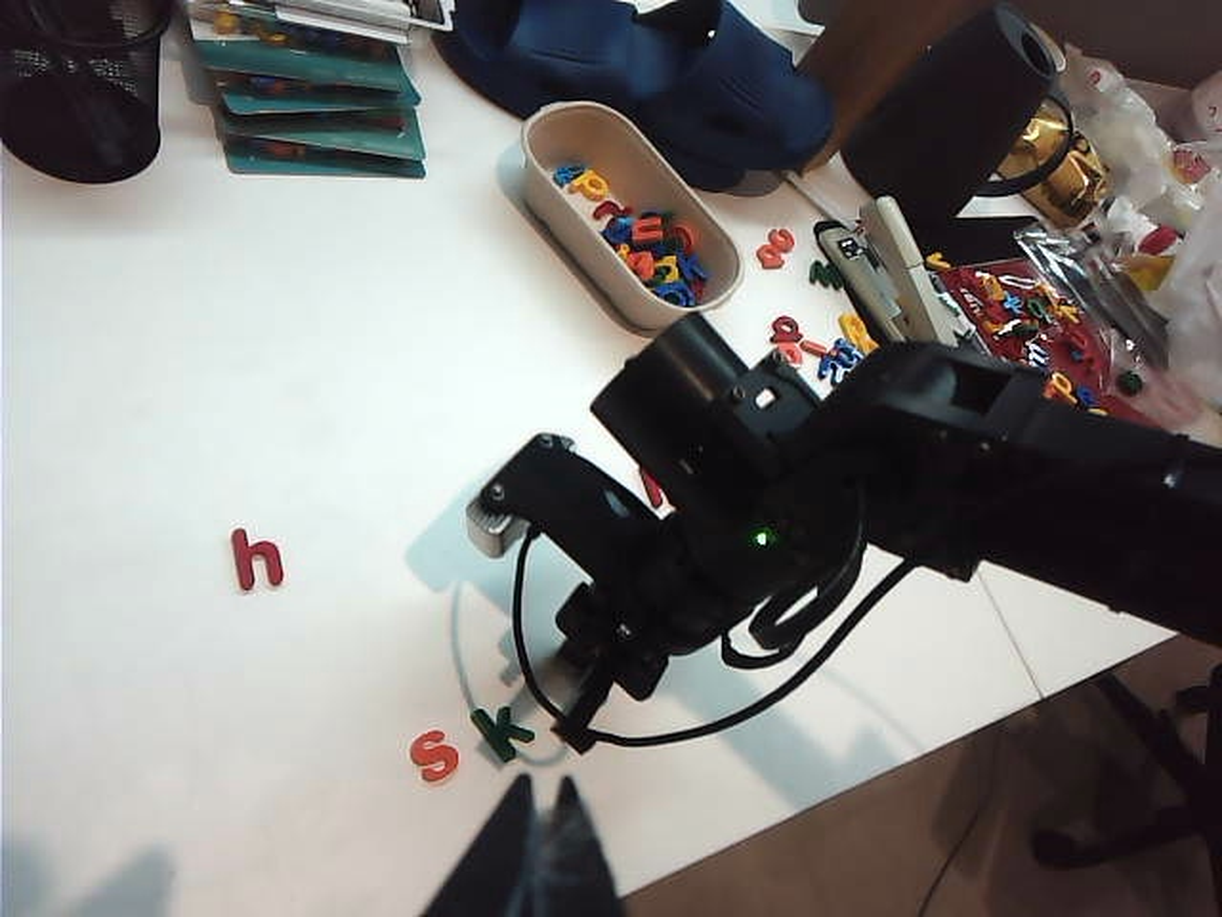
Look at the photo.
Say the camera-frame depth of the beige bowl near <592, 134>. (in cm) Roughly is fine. Approximately 67cm.
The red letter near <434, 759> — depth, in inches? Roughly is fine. Its depth is about 17in.
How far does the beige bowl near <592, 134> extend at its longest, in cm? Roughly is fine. 19cm, roughly.
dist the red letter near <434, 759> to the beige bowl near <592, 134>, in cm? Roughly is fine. Approximately 47cm.
